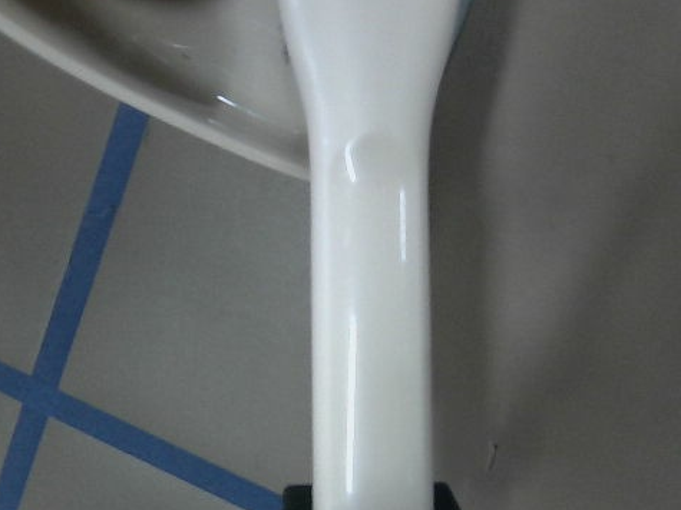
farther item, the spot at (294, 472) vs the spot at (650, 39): The spot at (294, 472).
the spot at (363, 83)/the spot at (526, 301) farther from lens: The spot at (526, 301).
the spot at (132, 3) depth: 19 cm.
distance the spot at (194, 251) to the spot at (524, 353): 10 cm.
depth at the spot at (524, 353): 19 cm.
